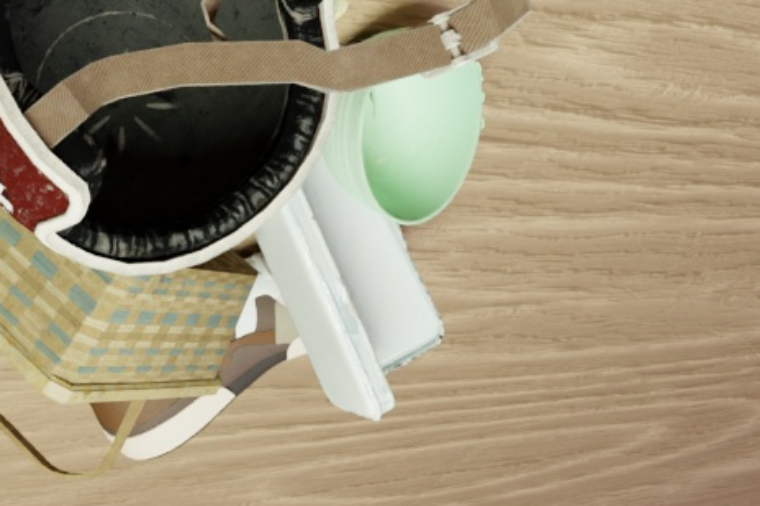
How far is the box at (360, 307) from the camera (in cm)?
115.4
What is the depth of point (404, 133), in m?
1.10
